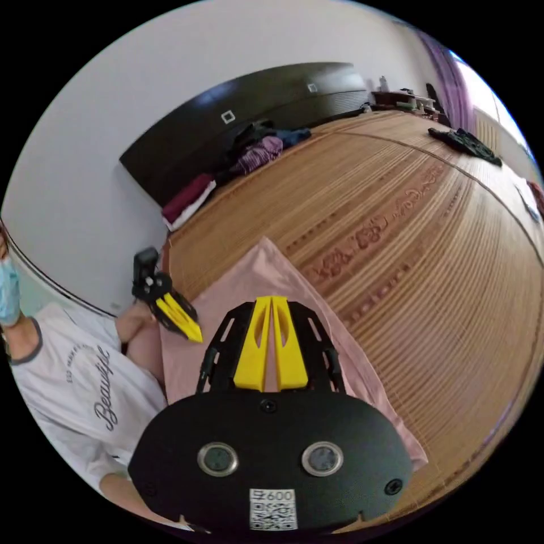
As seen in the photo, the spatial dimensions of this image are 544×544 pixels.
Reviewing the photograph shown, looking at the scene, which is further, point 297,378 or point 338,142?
point 338,142

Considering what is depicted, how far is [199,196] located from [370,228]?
0.831m

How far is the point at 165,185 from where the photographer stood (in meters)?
0.958

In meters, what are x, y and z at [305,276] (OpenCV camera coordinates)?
(0.068, -0.007, 0.308)

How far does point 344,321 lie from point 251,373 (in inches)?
8.66

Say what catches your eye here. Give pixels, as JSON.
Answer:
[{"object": "dark garment", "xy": [464, 144]}, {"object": "dark headboard", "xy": [272, 107]}]

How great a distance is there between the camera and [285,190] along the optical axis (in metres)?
0.494

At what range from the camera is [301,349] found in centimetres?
7.3

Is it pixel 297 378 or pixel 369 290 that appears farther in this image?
pixel 369 290

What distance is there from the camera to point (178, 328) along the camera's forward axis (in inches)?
11.06

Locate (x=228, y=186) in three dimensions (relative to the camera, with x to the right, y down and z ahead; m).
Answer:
(-0.221, -0.494, 0.742)

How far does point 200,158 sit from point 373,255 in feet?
4.339

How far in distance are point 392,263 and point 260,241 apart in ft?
1.015

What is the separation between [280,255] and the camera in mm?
359

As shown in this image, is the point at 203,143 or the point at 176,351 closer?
the point at 176,351

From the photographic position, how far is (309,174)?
488 mm

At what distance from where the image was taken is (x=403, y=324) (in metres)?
0.191

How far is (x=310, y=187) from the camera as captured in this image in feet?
1.462
